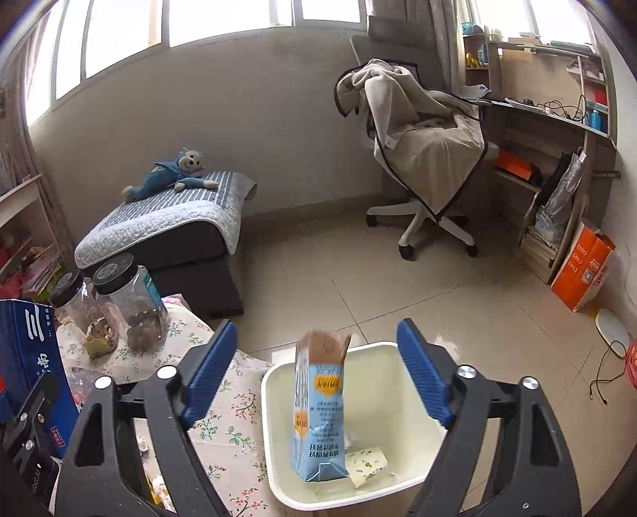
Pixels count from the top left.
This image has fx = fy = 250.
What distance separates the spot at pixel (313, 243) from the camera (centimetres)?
112.0
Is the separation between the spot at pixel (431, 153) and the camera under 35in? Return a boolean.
True
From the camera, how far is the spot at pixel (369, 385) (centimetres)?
38.3
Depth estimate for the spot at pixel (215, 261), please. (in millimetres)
627
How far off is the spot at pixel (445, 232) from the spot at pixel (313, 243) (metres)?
0.669
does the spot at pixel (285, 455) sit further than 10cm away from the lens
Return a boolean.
True
